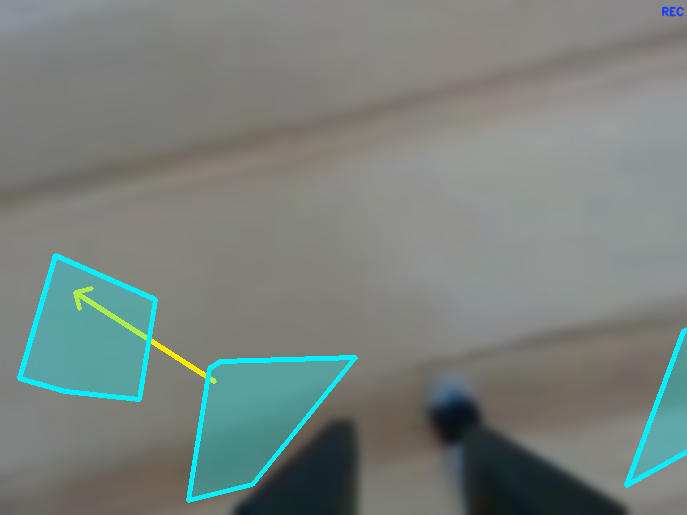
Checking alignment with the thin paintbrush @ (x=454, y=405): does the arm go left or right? right
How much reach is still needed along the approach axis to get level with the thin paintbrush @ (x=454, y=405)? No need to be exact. 39 millimeters
